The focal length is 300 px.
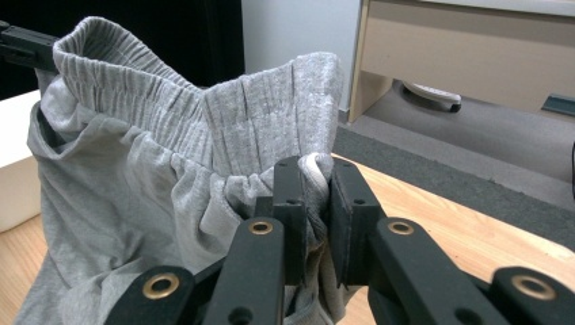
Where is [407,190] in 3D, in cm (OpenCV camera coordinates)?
(18.1, 4.2, 44.1)

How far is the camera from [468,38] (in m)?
1.174

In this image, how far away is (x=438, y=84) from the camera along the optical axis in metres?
1.340

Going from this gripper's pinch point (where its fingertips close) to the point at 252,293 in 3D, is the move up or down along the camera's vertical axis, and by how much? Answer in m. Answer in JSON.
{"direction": "down", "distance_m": 0.017}

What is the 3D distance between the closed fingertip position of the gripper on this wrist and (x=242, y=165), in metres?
0.071

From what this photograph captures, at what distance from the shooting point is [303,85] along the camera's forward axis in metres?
0.154

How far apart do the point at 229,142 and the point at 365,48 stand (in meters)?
1.474

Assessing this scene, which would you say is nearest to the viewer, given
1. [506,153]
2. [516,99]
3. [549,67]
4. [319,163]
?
[319,163]

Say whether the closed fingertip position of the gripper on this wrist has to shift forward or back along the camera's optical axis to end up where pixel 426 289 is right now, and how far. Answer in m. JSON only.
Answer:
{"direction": "back", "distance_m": 0.061}

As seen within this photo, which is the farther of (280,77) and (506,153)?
(506,153)

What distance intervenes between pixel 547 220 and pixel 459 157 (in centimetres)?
43.0

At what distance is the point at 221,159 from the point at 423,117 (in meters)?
1.816

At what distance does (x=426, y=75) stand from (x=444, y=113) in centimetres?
54.5

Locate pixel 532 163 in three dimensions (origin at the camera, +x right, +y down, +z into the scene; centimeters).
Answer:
(118.5, 0.5, 141.0)

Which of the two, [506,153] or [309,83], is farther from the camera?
[506,153]

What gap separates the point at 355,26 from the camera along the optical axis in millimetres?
1400

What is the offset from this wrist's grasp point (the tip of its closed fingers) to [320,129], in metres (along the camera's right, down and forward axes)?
(0.006, -0.021, 0.020)

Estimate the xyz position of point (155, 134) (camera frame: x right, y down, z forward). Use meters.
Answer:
(-0.088, -0.018, 0.197)

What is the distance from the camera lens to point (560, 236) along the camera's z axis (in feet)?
3.563

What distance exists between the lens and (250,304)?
5.1cm

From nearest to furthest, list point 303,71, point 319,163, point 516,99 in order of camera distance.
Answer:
point 319,163
point 303,71
point 516,99

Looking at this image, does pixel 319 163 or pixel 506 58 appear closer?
pixel 319 163

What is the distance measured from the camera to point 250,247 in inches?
2.56

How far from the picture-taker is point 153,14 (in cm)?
139.0

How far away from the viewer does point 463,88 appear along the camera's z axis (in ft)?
4.211

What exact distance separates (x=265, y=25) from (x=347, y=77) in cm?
60.4

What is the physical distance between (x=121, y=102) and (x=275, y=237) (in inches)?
7.24
